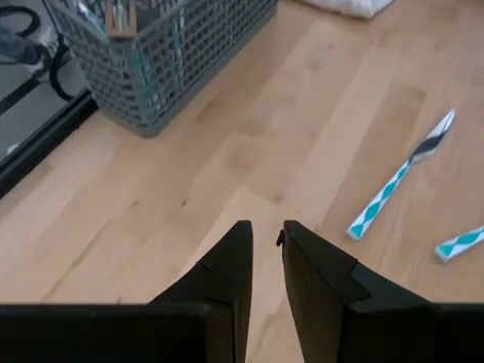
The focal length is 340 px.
gripper tip distance to the knife at pixel (425, 150): 35.1 centimetres
